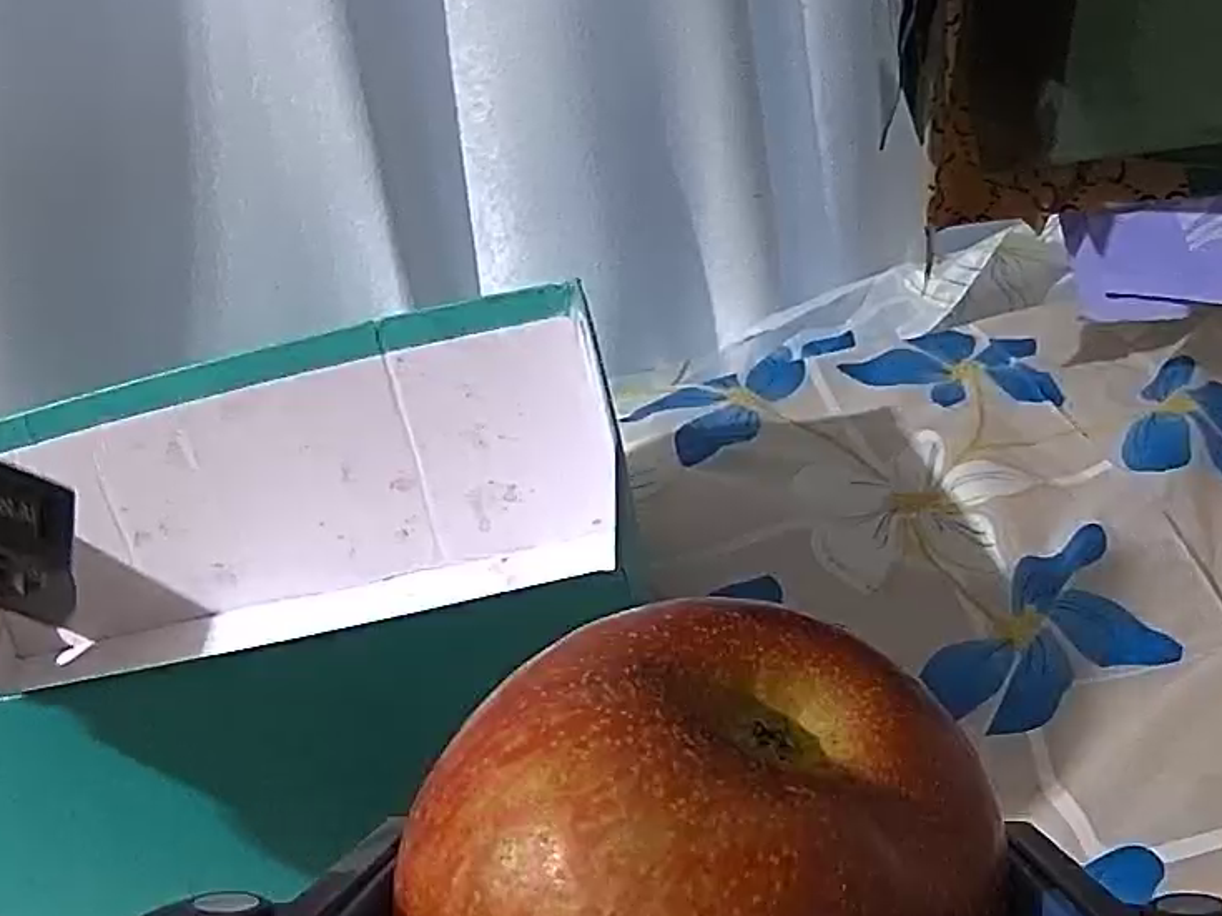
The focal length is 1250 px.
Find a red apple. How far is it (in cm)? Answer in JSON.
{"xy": [700, 871], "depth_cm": 9.9}
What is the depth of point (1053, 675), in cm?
37.5
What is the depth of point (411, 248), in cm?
56.2
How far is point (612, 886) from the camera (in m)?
0.098
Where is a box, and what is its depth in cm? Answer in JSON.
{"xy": [331, 534], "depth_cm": 48.2}
